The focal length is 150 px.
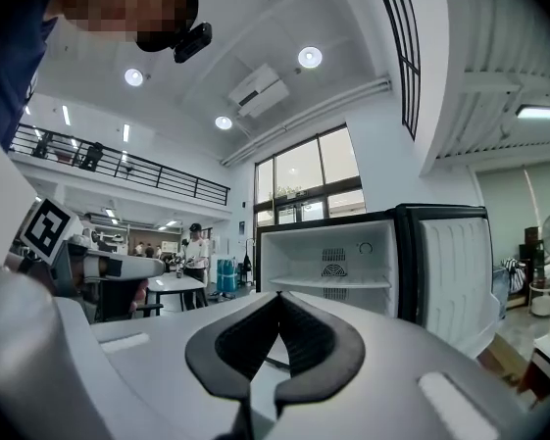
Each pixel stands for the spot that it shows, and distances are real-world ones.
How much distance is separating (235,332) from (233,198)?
17.600 ft

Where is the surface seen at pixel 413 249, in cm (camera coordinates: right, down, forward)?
(26.1, 5.5, 21.6)

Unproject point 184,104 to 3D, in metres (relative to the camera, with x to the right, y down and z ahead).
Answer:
(-2.604, -3.315, 3.279)

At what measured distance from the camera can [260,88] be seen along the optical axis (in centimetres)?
286.1

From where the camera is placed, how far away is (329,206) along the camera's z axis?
3.437 meters

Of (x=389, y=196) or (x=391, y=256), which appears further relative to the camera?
(x=389, y=196)

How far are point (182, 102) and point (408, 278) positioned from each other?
540.9cm

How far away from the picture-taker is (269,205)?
4.555 m

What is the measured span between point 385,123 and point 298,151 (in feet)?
7.992

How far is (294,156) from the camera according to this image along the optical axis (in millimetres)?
4250

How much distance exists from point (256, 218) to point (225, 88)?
3859mm

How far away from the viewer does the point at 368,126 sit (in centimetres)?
262.1

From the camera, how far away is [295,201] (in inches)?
159.00

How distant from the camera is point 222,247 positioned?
4.903 metres

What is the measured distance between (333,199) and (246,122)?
346.2 centimetres

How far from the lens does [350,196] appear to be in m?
3.131

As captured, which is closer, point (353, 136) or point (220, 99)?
point (353, 136)

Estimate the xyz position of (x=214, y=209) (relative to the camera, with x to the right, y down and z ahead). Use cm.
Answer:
(-209.6, -37.4, 493.6)

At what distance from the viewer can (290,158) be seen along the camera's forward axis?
14.235ft

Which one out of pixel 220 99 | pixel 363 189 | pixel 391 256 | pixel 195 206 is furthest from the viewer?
pixel 195 206

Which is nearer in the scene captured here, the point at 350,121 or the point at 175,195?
the point at 350,121

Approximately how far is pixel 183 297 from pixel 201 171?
12.915 feet

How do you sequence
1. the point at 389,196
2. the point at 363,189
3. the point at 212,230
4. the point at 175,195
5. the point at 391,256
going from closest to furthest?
the point at 391,256 → the point at 389,196 → the point at 363,189 → the point at 175,195 → the point at 212,230
